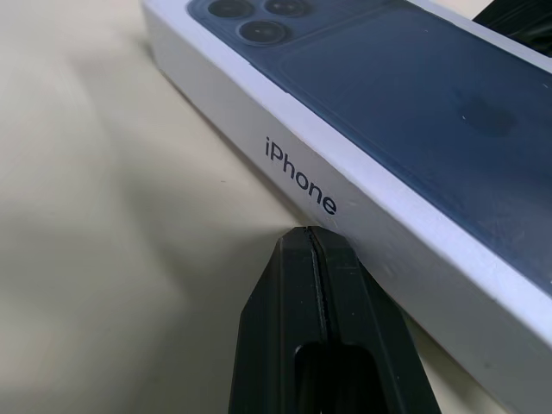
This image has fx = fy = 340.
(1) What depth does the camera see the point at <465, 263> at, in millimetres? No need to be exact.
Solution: 65
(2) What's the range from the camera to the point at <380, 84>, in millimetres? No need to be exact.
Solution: 97
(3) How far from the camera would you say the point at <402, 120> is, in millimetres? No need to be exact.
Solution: 88
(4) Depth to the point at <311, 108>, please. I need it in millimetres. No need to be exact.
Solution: 87
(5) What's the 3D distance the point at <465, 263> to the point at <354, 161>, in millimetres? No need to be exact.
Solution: 31
